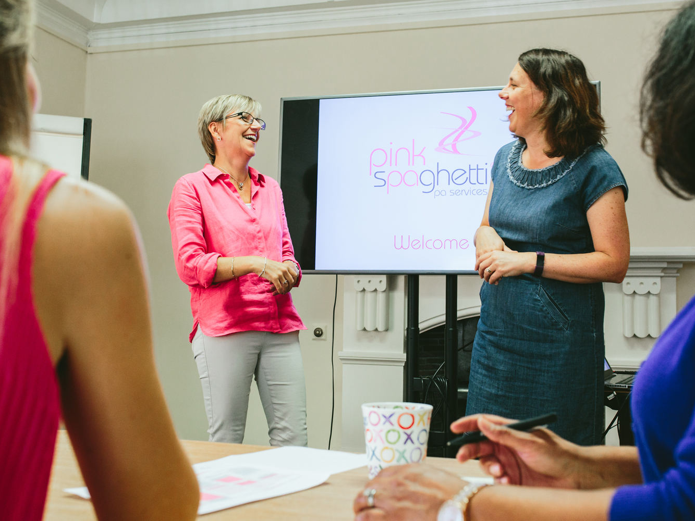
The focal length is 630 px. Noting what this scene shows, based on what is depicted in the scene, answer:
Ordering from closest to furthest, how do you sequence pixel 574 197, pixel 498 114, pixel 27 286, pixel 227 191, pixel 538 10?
pixel 27 286 < pixel 574 197 < pixel 227 191 < pixel 498 114 < pixel 538 10

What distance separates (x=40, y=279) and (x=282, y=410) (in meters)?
1.72

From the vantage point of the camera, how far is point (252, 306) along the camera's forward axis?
2014 mm

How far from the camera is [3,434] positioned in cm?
36

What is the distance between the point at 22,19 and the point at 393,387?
2.98m

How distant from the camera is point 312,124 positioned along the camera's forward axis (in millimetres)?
2761

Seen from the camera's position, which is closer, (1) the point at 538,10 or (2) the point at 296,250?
(2) the point at 296,250

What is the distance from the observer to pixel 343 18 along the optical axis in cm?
370

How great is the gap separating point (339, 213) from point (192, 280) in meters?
0.89

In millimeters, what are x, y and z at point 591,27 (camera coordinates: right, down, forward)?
(1301, -1244, 3329)

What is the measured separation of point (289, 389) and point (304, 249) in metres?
0.86

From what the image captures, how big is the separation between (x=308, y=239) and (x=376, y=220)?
31 cm

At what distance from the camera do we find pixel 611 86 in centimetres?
329

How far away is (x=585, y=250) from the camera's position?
4.81ft

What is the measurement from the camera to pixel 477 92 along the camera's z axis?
2605mm

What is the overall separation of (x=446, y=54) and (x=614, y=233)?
2.41 m

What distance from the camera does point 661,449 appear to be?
1.74 feet

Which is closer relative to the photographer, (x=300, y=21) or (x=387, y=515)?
(x=387, y=515)

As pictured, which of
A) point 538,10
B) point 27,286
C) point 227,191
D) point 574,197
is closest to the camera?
point 27,286

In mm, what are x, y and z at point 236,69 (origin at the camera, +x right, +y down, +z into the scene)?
(-681, -1178, 3867)

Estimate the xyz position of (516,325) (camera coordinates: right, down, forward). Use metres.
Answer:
(0.39, 0.15, 1.43)

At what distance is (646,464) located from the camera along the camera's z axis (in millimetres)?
557

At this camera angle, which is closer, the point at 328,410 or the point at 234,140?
the point at 234,140
